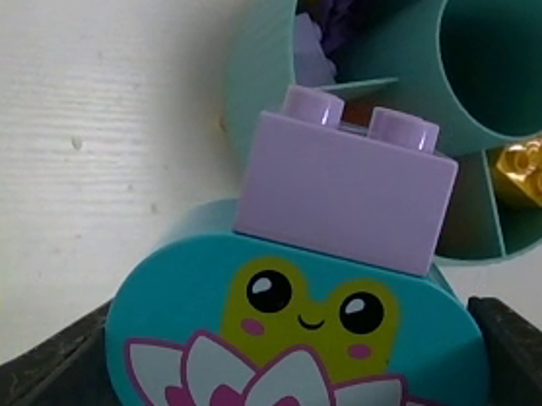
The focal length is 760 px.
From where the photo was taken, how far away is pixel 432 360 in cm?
11.9

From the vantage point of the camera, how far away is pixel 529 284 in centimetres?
40.7

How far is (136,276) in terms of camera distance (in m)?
0.119

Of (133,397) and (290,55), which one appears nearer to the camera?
(133,397)

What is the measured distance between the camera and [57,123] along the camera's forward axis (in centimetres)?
32.0

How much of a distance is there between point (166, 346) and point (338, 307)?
0.028m

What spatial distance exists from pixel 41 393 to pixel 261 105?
0.196 m

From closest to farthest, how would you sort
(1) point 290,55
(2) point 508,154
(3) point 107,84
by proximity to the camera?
(1) point 290,55 → (2) point 508,154 → (3) point 107,84

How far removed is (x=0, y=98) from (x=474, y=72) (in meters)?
0.193

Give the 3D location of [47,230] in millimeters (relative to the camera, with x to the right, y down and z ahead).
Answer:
(-89, 11, 314)

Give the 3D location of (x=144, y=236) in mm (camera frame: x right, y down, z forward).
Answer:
(-53, 14, 329)

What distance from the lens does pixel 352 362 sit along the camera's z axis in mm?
119

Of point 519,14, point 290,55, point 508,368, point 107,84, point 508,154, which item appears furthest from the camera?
point 107,84

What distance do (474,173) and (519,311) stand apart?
14.6cm

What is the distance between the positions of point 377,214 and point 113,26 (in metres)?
0.245

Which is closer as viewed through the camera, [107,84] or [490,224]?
[490,224]

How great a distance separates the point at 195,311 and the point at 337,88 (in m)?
0.160

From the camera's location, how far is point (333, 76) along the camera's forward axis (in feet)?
1.001

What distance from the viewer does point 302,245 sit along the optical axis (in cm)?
11.7

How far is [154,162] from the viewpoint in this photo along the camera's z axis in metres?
0.333

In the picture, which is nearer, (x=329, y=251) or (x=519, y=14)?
(x=329, y=251)

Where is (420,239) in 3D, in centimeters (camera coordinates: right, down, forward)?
(2.3, 0.6, 11.6)

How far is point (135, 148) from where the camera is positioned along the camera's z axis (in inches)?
13.03
